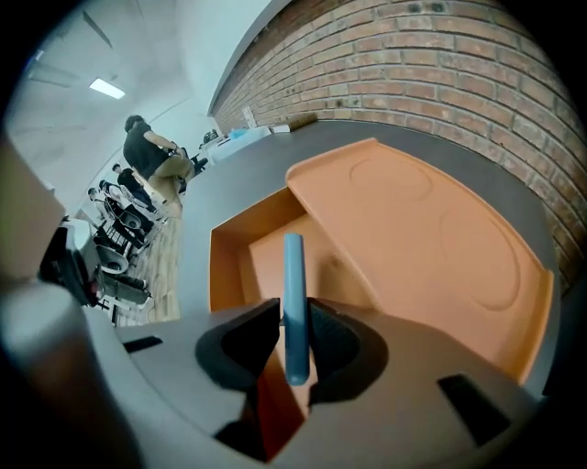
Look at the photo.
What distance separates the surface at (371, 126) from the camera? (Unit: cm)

41.1 cm.

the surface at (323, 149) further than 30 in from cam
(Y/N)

N.

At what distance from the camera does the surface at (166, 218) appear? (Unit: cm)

223.6 cm.

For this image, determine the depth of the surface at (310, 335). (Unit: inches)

3.5 in.

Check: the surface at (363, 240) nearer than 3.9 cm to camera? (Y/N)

N.

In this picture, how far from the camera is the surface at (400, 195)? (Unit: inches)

3.6 in.

